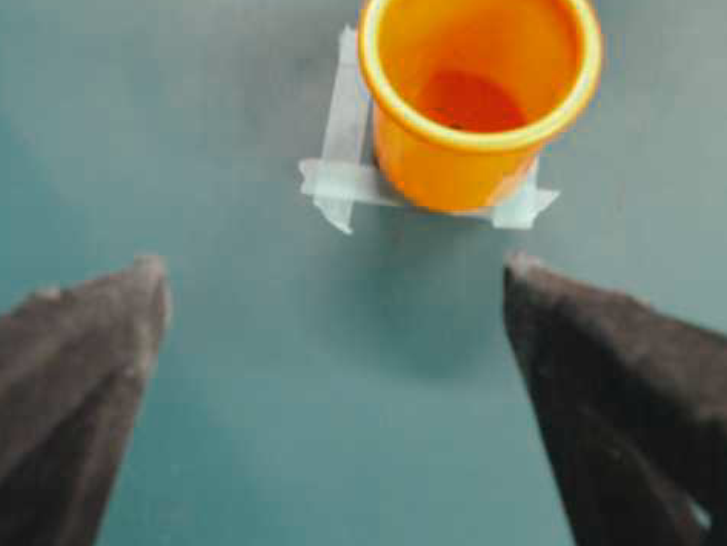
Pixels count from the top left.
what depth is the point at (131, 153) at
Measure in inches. Roughly 11.8 in.
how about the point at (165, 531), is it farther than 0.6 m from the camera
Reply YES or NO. NO
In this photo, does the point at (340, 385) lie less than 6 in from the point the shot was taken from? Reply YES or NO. NO
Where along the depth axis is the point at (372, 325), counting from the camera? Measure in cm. Depth: 28.5 cm.
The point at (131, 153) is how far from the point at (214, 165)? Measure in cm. That's roughly 2.6 cm.
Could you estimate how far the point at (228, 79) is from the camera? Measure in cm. I'd say 30.8 cm.
